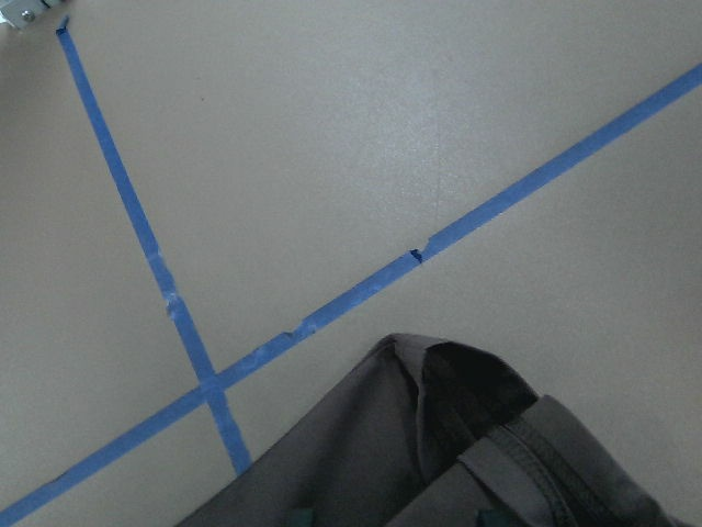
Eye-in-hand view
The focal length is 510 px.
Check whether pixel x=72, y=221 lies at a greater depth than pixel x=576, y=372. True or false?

True

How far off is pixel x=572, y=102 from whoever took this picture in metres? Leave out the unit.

0.279

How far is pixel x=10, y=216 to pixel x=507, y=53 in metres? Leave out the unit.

0.347

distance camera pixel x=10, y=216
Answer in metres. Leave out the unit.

0.352

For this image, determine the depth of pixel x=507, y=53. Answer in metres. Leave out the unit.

0.303

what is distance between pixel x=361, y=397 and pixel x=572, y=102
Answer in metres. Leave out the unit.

0.196

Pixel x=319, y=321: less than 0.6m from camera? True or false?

True

